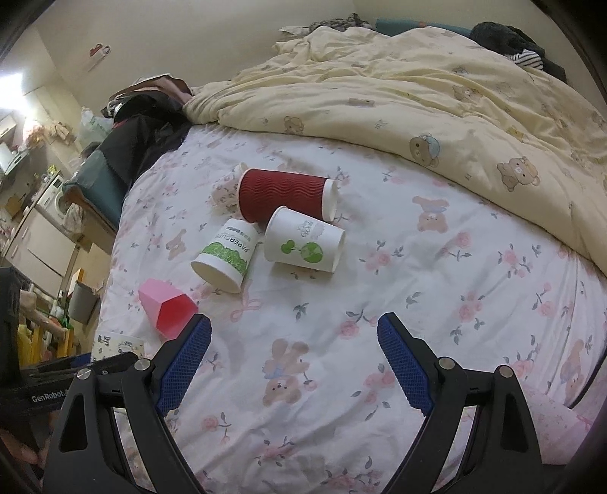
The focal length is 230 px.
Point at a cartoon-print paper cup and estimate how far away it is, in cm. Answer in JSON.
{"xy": [222, 263], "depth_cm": 26.7}
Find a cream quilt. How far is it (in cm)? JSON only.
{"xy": [424, 95], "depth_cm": 35.8}
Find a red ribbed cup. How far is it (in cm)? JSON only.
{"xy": [264, 191], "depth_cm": 31.0}
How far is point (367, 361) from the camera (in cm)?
20.5
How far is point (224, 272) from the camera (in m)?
0.26
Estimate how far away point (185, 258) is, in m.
0.38
